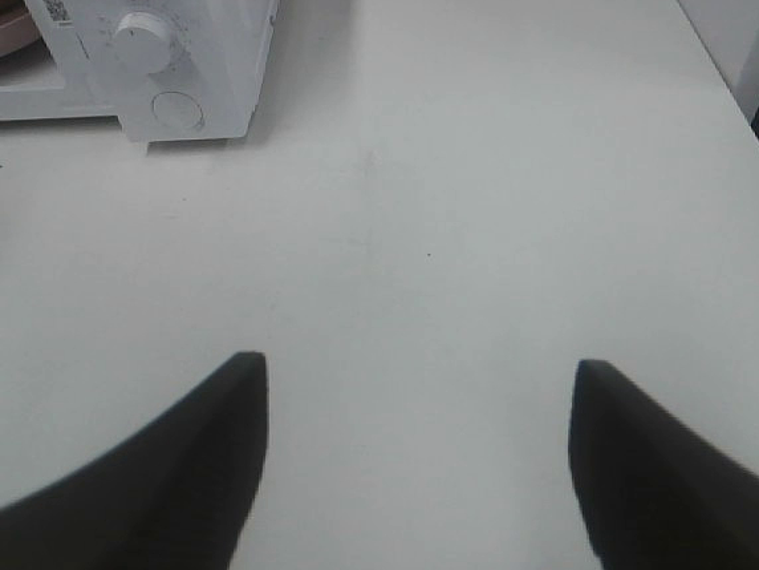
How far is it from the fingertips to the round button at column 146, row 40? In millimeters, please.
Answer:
around 388 mm
